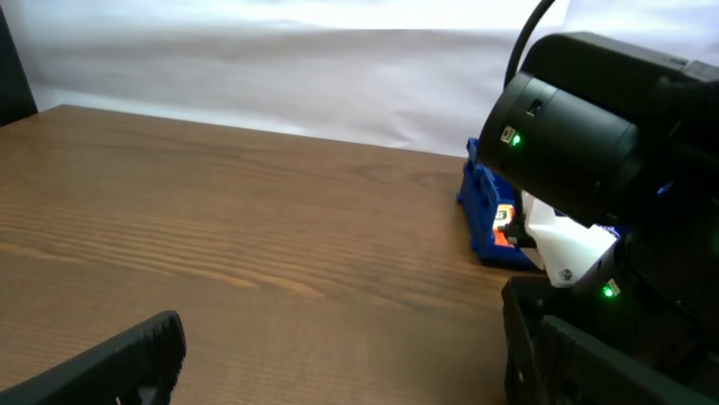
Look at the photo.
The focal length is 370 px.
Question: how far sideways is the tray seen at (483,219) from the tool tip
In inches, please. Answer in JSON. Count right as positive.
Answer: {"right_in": 4.8}

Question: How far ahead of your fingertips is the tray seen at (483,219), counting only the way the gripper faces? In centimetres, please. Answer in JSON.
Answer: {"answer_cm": 27.4}

